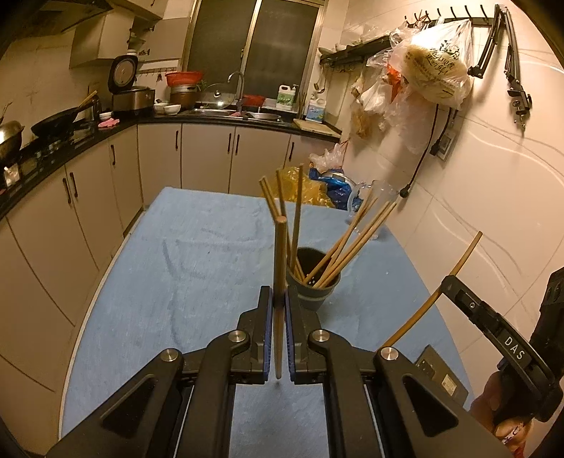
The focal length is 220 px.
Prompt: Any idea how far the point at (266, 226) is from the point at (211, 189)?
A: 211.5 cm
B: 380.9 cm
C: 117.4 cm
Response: C

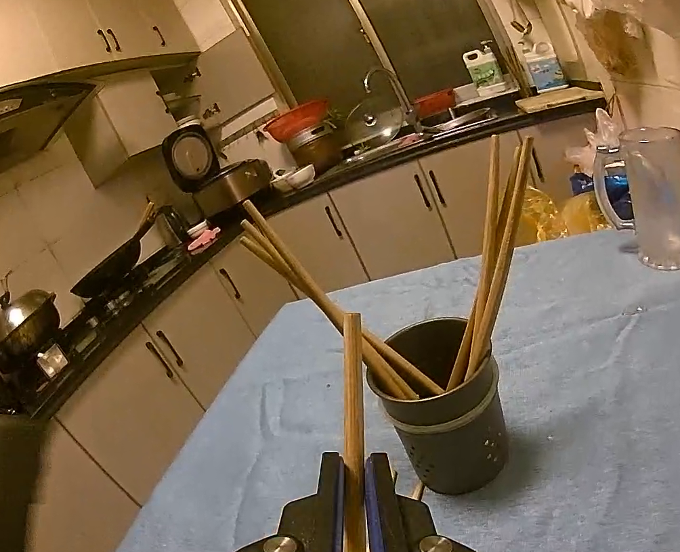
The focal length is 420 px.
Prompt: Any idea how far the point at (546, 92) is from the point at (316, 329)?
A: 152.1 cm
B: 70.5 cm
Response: A

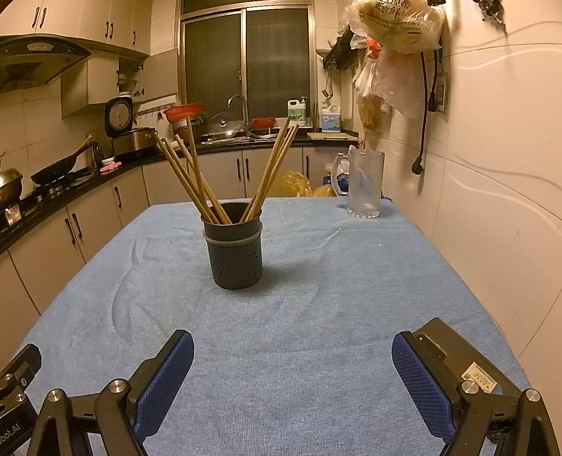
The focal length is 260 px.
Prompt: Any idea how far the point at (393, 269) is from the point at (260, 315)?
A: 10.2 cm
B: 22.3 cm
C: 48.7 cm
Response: B

